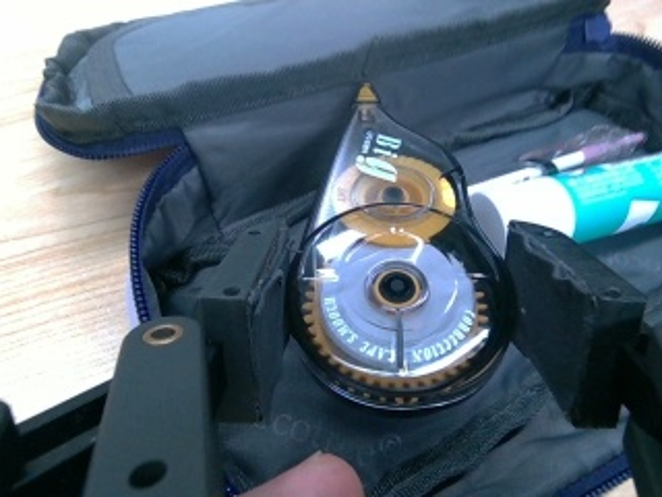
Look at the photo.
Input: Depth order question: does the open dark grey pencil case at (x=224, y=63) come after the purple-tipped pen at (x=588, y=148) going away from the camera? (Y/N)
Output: N.
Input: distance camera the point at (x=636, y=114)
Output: 186 millimetres.
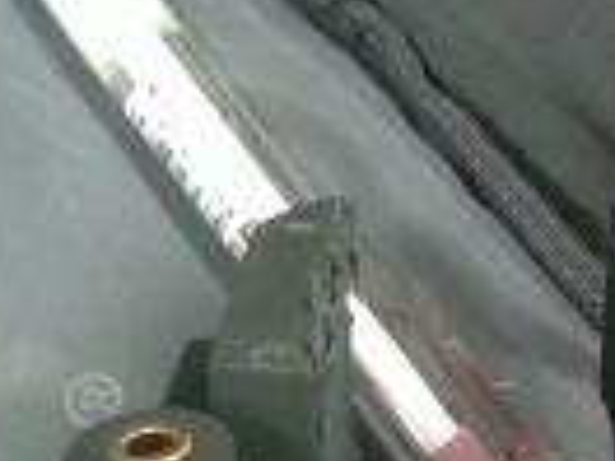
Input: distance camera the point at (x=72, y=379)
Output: 115 millimetres.
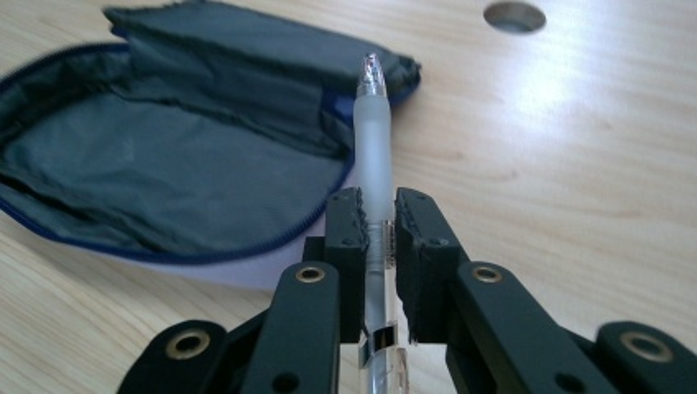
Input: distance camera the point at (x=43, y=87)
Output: 225 millimetres.
